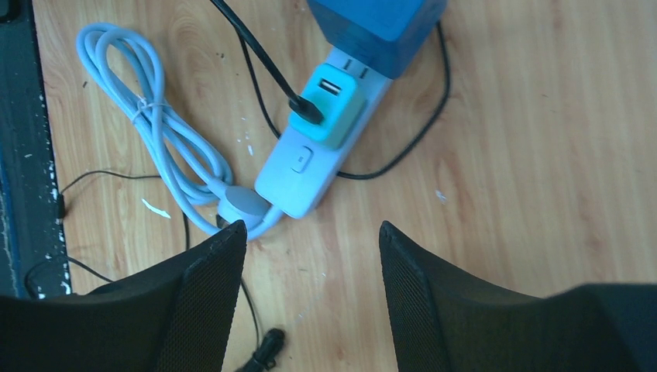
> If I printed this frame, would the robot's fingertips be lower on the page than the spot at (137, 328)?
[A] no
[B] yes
[A] no
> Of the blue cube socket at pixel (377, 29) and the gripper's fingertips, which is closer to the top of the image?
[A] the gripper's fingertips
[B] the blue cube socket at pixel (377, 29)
[B] the blue cube socket at pixel (377, 29)
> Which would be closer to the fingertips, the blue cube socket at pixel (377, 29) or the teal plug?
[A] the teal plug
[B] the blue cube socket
[A] the teal plug
